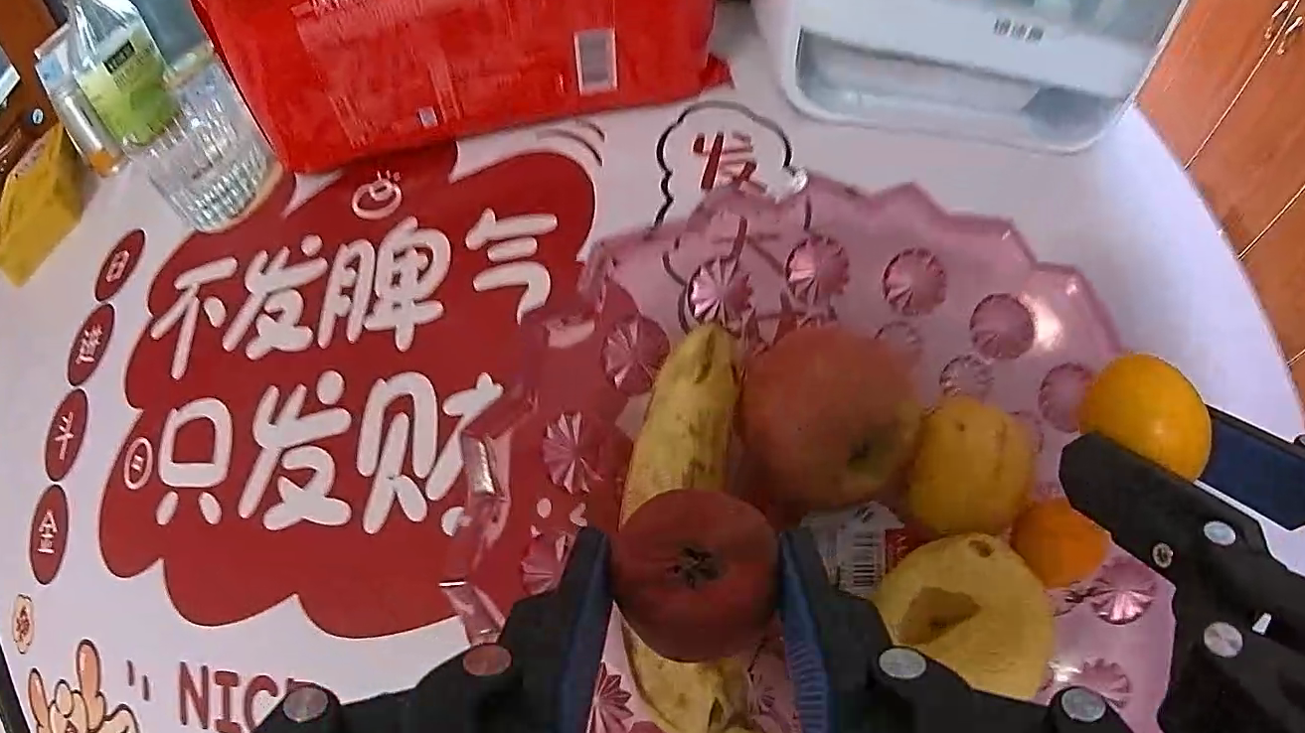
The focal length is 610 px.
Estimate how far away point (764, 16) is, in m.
0.33
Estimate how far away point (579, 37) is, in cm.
28.5
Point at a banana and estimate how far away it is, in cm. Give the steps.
Position in the image: (679, 449)
Edges: (644, 418), (729, 432)
Span in the image = √((729 − 644)² + (432 − 418)²) = 86 px
Real span ≈ 2.9 cm
Distance = focal length × real span ÷ span in the image = 610 × 2.9 ÷ 86 = 20.6 cm
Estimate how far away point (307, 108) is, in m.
0.27
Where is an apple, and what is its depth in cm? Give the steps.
Position in the image: (828, 408)
Edges: (806, 327), (852, 504)
Span in the image = √((852 − 806)² + (504 − 327)²) = 183 px
Real span ≈ 6.5 cm
Distance = focal length × real span ÷ span in the image = 610 × 6.5 ÷ 183 = 21.7 cm
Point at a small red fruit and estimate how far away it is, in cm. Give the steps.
Position in the image: (696, 556)
Edges: (611, 575), (775, 575)
Span in the image = 775 − 611 = 164 px
Real span ≈ 3.0 cm
Distance = focal length × real span ÷ span in the image = 610 × 3.0 ÷ 164 = 11.2 cm
